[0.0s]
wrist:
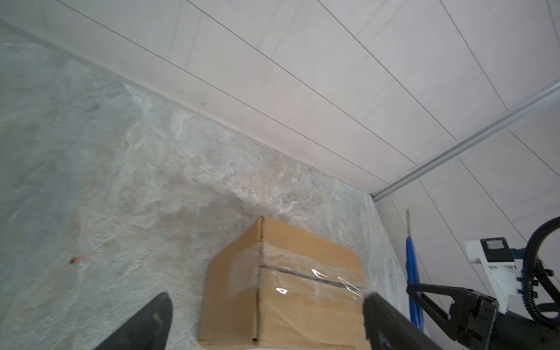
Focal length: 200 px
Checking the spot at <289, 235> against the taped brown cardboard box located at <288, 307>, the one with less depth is the taped brown cardboard box located at <288, 307>.
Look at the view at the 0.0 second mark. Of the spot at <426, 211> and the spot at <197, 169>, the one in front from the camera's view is the spot at <197, 169>.
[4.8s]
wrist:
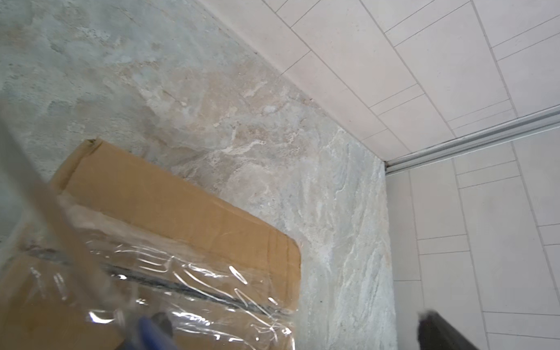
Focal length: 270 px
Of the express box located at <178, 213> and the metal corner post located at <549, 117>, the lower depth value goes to the express box.
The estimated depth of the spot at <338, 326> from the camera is 500 millimetres.
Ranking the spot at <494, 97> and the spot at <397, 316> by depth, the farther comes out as the spot at <397, 316>.
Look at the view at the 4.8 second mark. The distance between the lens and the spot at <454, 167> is 715 millimetres.
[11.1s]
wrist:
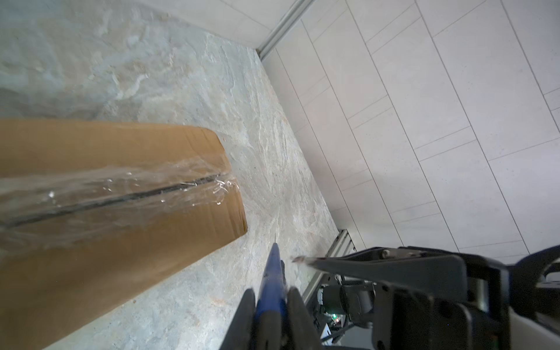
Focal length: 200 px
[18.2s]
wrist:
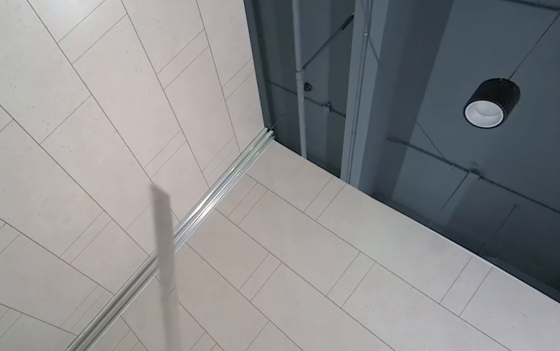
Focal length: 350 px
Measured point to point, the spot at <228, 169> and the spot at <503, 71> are 2253 millimetres apart.
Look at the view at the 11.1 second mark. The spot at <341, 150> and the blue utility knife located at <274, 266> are 681 millimetres apart.
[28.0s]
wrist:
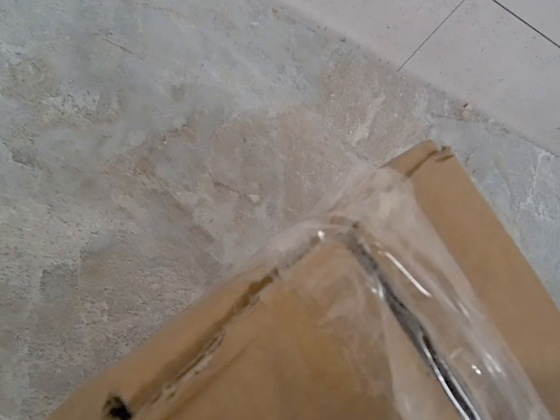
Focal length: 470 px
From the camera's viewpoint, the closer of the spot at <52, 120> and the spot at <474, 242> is the spot at <474, 242>.
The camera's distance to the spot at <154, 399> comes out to 71 millimetres.
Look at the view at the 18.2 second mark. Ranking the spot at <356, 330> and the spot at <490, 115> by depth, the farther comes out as the spot at <490, 115>.
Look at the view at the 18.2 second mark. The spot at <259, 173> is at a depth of 994 millimetres.
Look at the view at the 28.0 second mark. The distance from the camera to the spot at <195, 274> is 267 millimetres.
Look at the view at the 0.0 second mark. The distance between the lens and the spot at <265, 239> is 231 millimetres.
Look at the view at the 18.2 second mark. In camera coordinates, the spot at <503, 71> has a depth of 2616 millimetres.
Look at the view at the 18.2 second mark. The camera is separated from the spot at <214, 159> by 899 millimetres.
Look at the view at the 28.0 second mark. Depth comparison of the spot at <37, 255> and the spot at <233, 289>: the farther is the spot at <37, 255>.
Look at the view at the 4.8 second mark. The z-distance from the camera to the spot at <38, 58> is 293 millimetres.
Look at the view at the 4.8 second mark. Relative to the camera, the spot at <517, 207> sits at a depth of 583 millimetres.
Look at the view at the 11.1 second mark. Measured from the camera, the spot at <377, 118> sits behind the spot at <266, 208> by 135 millimetres.
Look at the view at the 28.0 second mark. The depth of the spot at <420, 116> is 473 millimetres.
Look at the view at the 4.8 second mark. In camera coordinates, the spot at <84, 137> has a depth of 303 millimetres.
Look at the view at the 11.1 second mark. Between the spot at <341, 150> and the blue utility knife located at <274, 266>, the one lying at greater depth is the spot at <341, 150>.
